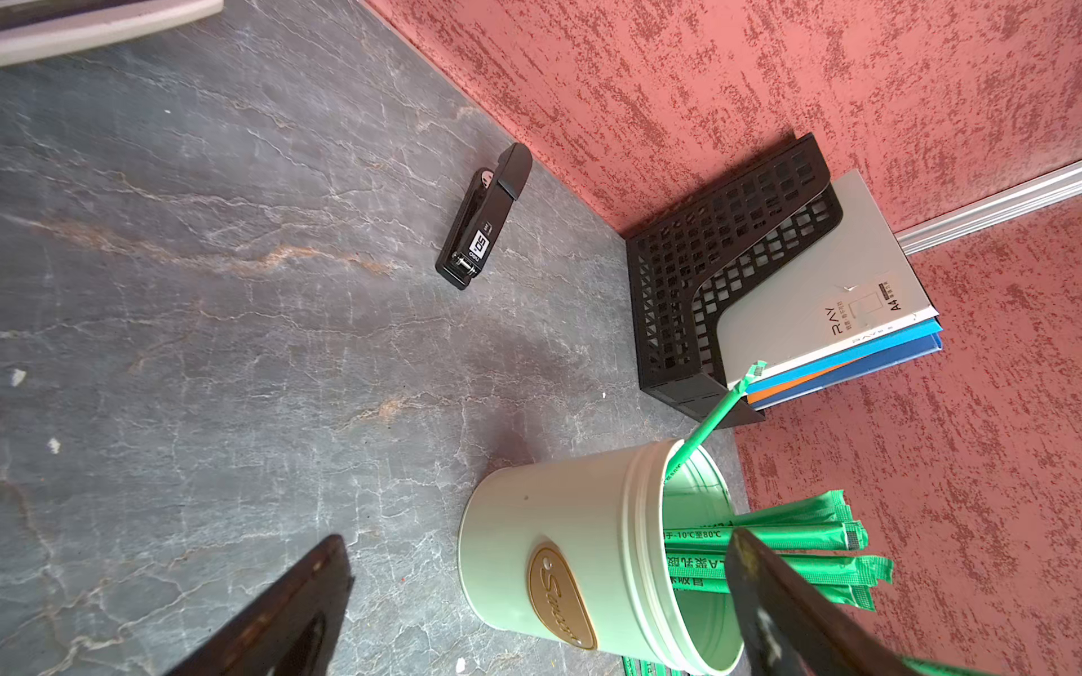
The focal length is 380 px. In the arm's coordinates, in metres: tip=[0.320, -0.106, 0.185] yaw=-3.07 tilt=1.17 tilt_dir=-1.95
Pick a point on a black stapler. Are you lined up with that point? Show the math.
Black stapler: pixel (497, 186)
Spot straight below the gripper: (298, 555)
Offset right in the picture ≈ 0.072 m
Offset up in the picture ≈ 0.278 m
Picture right, in the arm's axes = (cos(yaw), sin(yaw)) = (cos(-3.07), sin(-3.07)) = (-0.997, -0.072)
Picture up, in the arm's axes = (-sin(yaw), cos(yaw)) = (0.072, -0.997)
Move = offset right × picture right + offset up × picture up = 0.072 × (-0.997, -0.072) + 0.278 × (0.072, -0.997) = (-0.052, -0.282) m
New position = tip + move = (0.320, -0.106) + (-0.052, -0.282) = (0.268, -0.388) m
Length of the move = √((-0.052)² + (-0.282)²) = 0.287 m
Lined up (within 0.02 m)? 0.287 ≥ 0.02, so no
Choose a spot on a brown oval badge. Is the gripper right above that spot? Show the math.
Brown oval badge: pixel (558, 604)
Spot straight below the gripper: (298, 555)
Offset right in the picture ≈ 0.108 m
Offset up in the picture ≈ -0.022 m
Picture right, in the arm's axes = (cos(yaw), sin(yaw)) = (cos(-3.07), sin(-3.07)) = (-0.997, -0.072)
Picture up, in the arm's axes = (-sin(yaw), cos(yaw)) = (0.072, -0.997)
Move = offset right × picture right + offset up × picture up = 0.108 × (-0.997, -0.072) + (-0.022) × (0.072, -0.997) = (-0.109, 0.014) m
New position = tip + move = (0.320, -0.106) + (-0.109, 0.014) = (0.211, -0.092) m
Length of the move = √((-0.109)² + 0.014²) = 0.110 m
Lined up (within 0.02 m)? 0.110 ≥ 0.02, so no
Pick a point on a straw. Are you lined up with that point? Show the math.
Straw: pixel (730, 402)
Spot straight below the gripper: (298, 555)
Offset right in the picture ≈ 0.133 m
Offset up in the picture ≈ 0.067 m
Picture right, in the arm's axes = (cos(yaw), sin(yaw)) = (cos(-3.07), sin(-3.07)) = (-0.997, -0.072)
Picture up, in the arm's axes = (-sin(yaw), cos(yaw)) = (0.072, -0.997)
Move = offset right × picture right + offset up × picture up = 0.133 × (-0.997, -0.072) + 0.067 × (0.072, -0.997) = (-0.128, -0.076) m
New position = tip + move = (0.320, -0.106) + (-0.128, -0.076) = (0.192, -0.182) m
Length of the move = √((-0.128)² + (-0.076)²) = 0.149 m
Lined up (within 0.02 m)? 0.149 ≥ 0.02, so no
